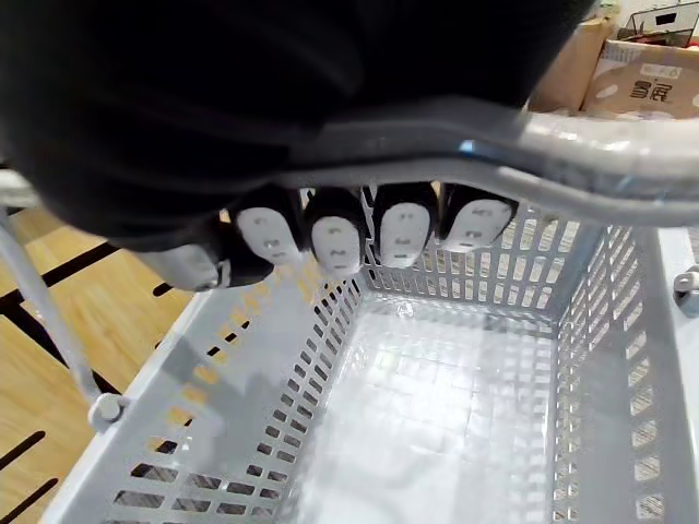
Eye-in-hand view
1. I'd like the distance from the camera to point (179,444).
I'd estimate 187 mm.
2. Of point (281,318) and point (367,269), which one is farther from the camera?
Farther: point (367,269)
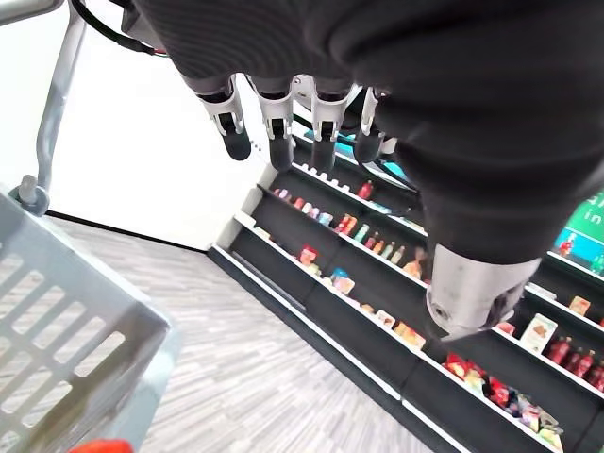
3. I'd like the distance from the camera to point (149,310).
I'd estimate 213 mm.
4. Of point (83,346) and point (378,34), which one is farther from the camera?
Farther: point (83,346)
